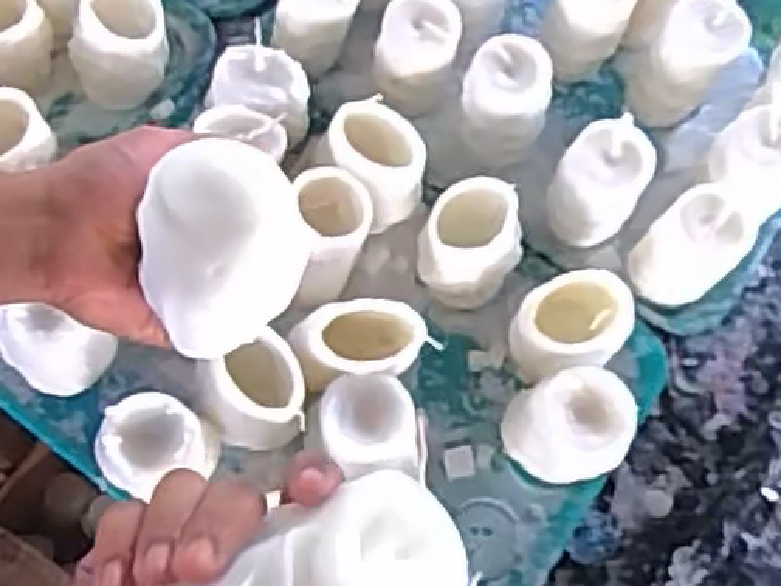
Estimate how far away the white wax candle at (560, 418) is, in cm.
73.2
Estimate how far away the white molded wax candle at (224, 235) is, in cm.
48.3
